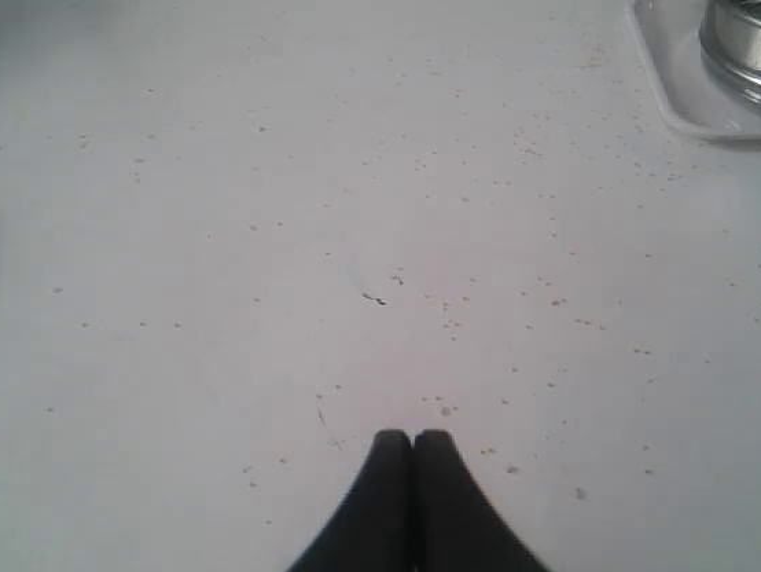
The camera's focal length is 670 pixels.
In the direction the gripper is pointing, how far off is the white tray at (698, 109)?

~12.8 inches

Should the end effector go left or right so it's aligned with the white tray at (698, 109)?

right

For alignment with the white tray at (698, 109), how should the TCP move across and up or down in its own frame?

right 7.0 inches, then up 1.4 inches

